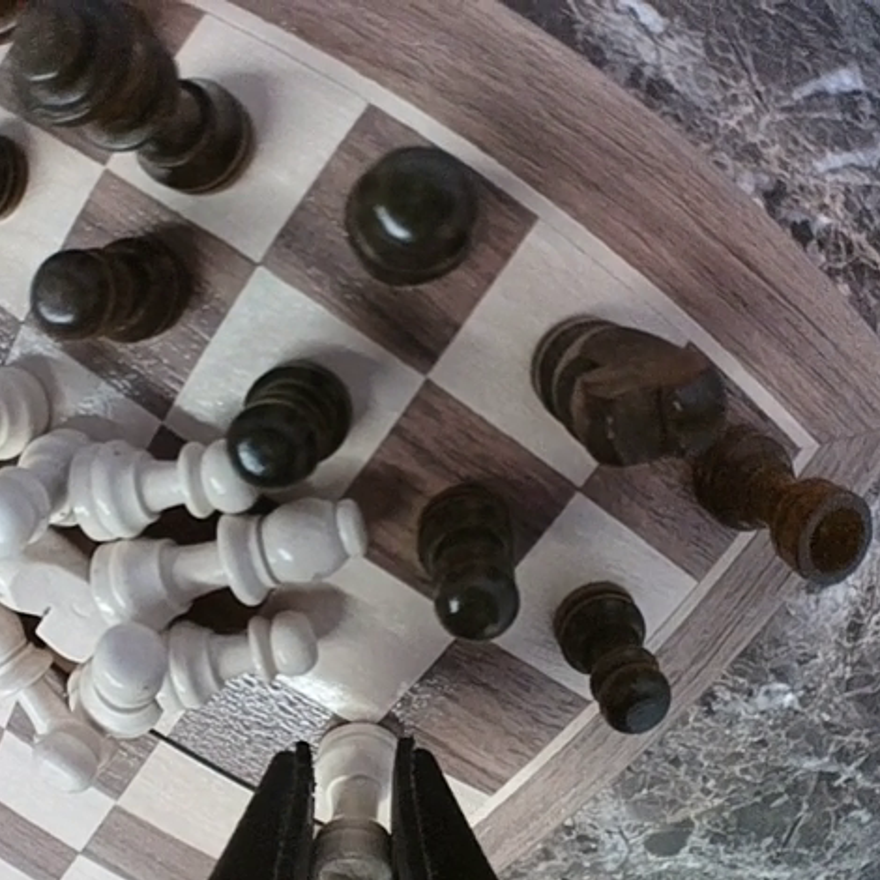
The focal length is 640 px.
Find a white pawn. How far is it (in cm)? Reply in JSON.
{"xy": [148, 581], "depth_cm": 9.2}
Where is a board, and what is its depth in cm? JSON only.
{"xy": [605, 220], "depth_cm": 8.7}
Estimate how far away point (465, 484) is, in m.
0.10
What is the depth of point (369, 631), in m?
0.11
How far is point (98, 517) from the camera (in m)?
0.09
